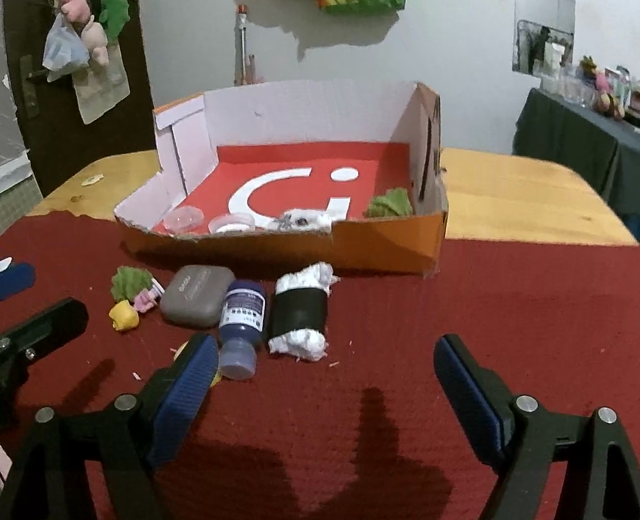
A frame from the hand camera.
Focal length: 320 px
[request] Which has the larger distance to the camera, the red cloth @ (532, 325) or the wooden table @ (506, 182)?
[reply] wooden table
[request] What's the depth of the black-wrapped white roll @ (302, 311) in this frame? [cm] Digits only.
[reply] 17.7
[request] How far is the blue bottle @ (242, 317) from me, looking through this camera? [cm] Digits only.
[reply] 16.9
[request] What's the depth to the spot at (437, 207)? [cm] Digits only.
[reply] 21.1
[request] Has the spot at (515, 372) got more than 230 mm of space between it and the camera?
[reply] no
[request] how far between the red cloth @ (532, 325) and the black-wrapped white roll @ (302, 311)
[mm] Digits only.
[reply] 151
